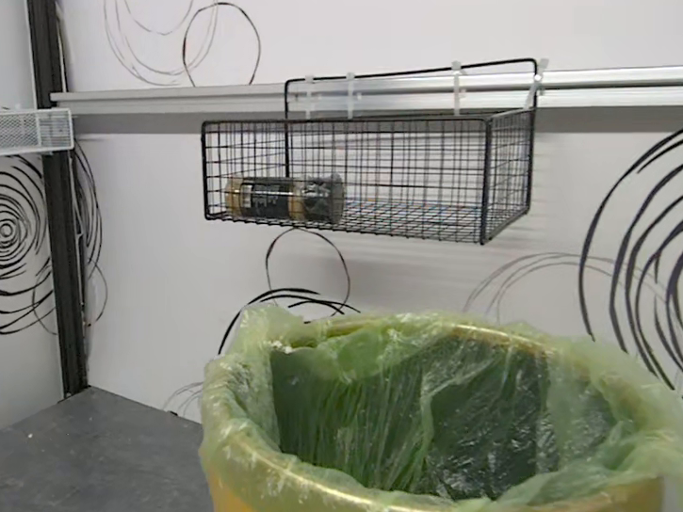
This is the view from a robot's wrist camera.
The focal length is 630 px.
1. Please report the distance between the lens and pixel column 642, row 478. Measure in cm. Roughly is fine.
27 centimeters.
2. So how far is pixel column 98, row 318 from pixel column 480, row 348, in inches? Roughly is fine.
29 inches.
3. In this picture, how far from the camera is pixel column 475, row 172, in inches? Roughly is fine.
25 inches.
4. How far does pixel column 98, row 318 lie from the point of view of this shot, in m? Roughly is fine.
0.99 meters.
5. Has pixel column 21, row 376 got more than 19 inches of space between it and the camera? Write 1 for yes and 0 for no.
1
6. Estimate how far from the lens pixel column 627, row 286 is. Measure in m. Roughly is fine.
0.63 meters.
